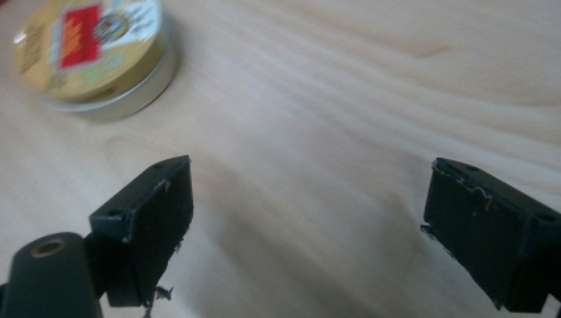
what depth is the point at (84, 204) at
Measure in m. 0.124 metres
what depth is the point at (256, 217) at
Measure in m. 0.115 metres
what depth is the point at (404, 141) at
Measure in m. 0.122 metres
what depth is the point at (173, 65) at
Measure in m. 0.144 metres
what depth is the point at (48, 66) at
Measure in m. 0.124 metres
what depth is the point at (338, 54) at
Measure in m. 0.142 metres
